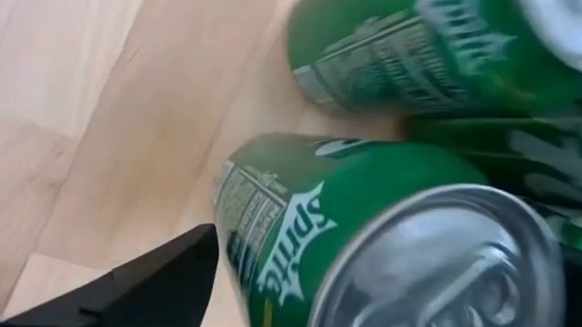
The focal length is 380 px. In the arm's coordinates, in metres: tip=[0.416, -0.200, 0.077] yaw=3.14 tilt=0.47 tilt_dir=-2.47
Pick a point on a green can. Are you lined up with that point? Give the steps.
Green can: at (407, 251)
Going straight down, the gripper lands at: (345, 245)
Offset right in the image ≈ -0.008 m, after correcting for the viewing angle (in raw pixels, the point is right of the landing spot)
Offset up in the image ≈ 0.010 m
Image right, in the arm's axes = (cos(yaw), sin(yaw)) = (cos(3.14), sin(3.14)) = (-1.000, 0.002)
Image up, in the arm's axes = (-sin(yaw), cos(yaw)) = (-0.002, -1.000)
Move = offset right × image right + offset up × image up = -0.008 × (-1.000, 0.002) + 0.010 × (-0.002, -1.000) = (0.008, -0.010) m
Target = tip + move = (0.416, -0.200) + (0.008, -0.010) = (0.424, -0.210) m
Distance to move = √(0.008² + (-0.010)²) = 0.013 m
Lined up (within 0.02 m)? 0.013 < 0.02, so yes
